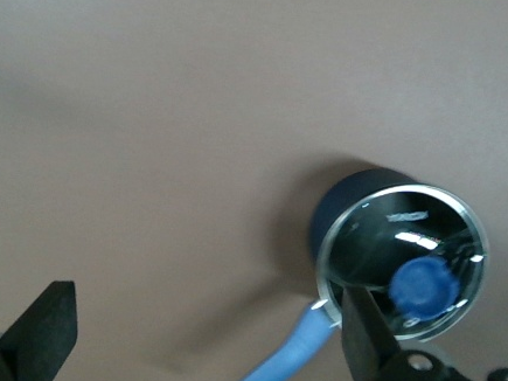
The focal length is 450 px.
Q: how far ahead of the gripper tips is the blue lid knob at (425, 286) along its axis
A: 236 millimeters
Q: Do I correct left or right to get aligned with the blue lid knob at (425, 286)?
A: right
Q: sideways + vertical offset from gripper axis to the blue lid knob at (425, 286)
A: 179 millimeters right, 92 millimeters down
